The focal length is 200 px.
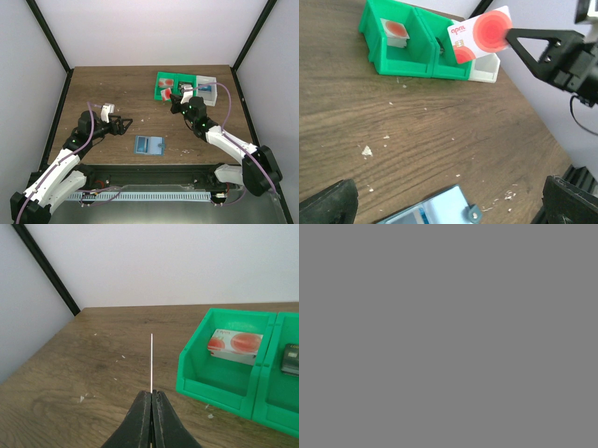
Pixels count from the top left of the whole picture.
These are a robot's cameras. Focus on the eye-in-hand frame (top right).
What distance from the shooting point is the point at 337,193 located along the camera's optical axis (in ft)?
0.258

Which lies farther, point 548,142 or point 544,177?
point 548,142

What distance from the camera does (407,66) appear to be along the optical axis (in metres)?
0.411

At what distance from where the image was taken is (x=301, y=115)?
0.284m

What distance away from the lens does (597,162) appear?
66.7 cm

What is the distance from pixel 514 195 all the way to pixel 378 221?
0.291 meters

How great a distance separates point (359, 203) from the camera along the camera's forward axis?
0.259 meters

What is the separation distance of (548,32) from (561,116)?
558 mm

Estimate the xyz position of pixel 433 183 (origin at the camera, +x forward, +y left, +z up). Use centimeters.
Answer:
(33.6, 2.5, -12.1)

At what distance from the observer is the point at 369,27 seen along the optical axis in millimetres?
415

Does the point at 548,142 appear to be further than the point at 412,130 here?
Yes

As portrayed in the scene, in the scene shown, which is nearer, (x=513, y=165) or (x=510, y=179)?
(x=510, y=179)

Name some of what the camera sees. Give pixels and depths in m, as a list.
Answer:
- red-and-white credit card (480,33): 0.280 m

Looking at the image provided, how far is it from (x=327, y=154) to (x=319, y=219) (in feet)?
0.783

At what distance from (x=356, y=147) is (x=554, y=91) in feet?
2.244

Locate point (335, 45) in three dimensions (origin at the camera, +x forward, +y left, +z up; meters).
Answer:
(0.393, 0.220, 0.130)

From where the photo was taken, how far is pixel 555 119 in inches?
28.84

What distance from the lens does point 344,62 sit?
0.380 metres
